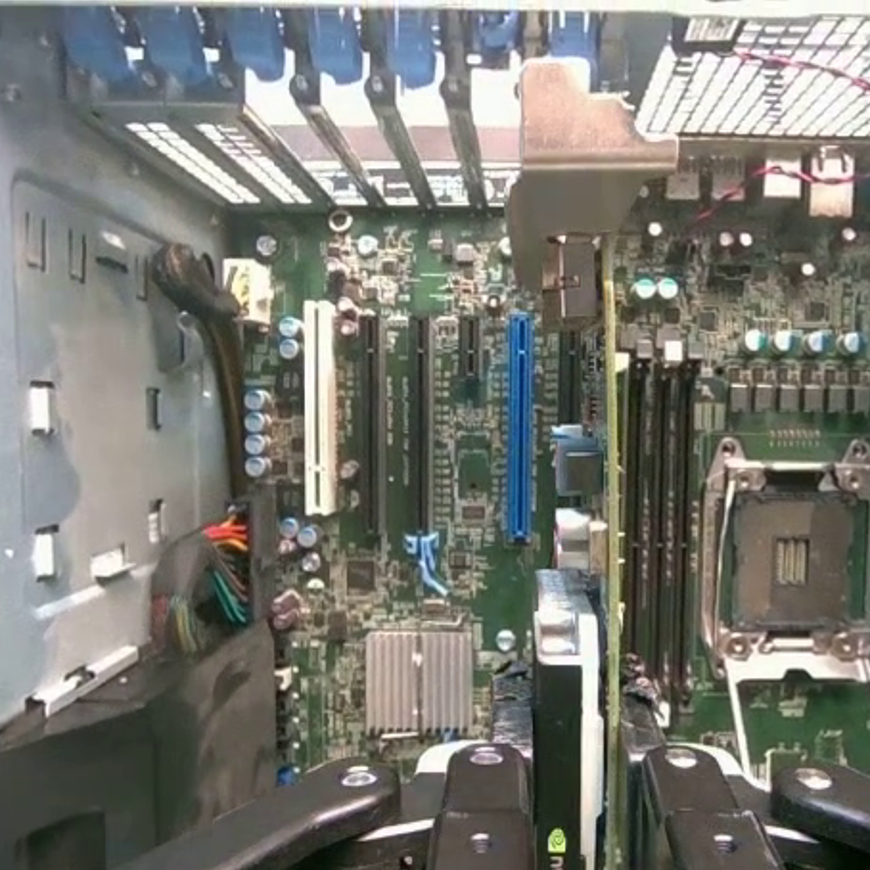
Input: Can the hand, opened 0.11 meters, get around the empty processor socket?
Output: Yep.
Input: distance camera the empty processor socket
(in meters) Roughly is fine. Reply in plain English.
Output: Measured from the camera, the empty processor socket is 0.32 meters away.
Input: From where this photo was taken, how far away is the motherboard? (in meters) Roughly is fine. Reply in plain English.
Output: The camera's distance to the motherboard comes out to 0.32 meters.
